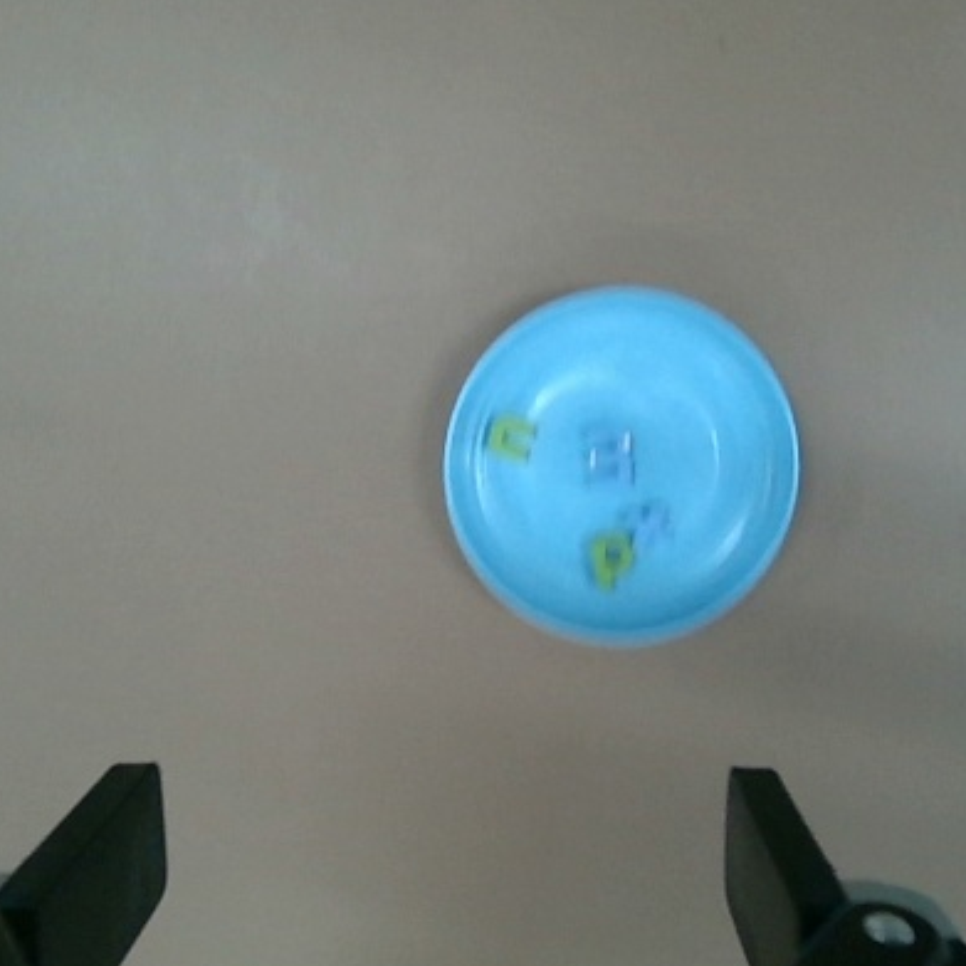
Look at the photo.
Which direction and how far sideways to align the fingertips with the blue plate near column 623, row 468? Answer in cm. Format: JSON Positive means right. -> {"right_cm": 7.9}
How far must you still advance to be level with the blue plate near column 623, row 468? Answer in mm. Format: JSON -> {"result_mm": 398}
